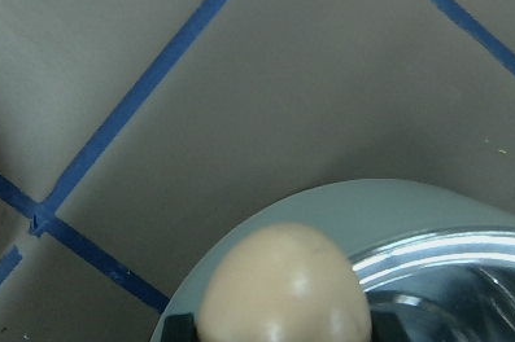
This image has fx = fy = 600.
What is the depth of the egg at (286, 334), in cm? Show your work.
True size ≈ 4.2 cm
Edge pixels: (199, 334), (370, 334)
Size in pixels = 370 - 199 = 171 px
Distance from the camera = focal length × true size / size in pixels = 600 × 4.2 / 171 = 14.7 cm
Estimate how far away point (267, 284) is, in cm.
14.7
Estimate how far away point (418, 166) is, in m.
0.35
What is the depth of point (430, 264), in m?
0.22
